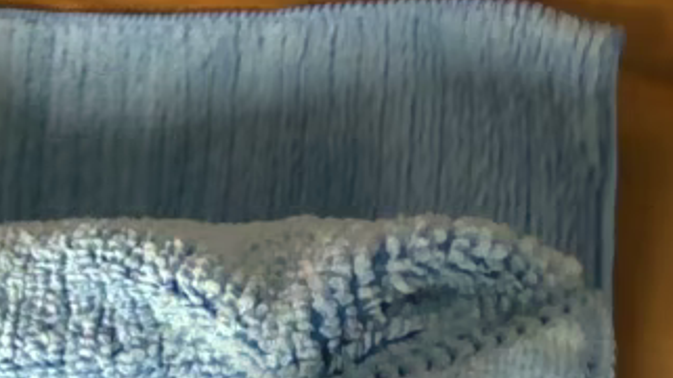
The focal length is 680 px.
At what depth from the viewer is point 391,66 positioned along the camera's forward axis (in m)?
0.177

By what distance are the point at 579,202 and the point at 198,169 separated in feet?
0.338

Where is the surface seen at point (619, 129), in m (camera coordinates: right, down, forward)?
(0.066, -0.014, 0.162)

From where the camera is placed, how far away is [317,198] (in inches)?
7.27

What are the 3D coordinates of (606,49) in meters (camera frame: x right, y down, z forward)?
(0.063, -0.033, 0.162)

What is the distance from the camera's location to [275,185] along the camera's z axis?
189mm

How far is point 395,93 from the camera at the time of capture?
0.178 m

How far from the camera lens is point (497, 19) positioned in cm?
16.9

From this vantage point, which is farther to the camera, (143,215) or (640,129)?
(143,215)

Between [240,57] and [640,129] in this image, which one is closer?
[640,129]

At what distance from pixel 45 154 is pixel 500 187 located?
0.462 feet

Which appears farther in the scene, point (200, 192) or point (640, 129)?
point (200, 192)

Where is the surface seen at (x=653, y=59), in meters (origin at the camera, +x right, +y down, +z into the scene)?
(0.073, -0.030, 0.160)

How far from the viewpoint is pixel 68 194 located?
211mm

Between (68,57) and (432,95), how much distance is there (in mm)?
115

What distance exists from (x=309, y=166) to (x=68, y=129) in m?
0.082

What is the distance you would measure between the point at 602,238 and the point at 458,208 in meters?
0.034

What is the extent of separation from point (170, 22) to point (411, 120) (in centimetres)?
7.8

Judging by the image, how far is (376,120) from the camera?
7.07 inches

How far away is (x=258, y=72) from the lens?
0.619 feet

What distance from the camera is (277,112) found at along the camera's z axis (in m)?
0.188
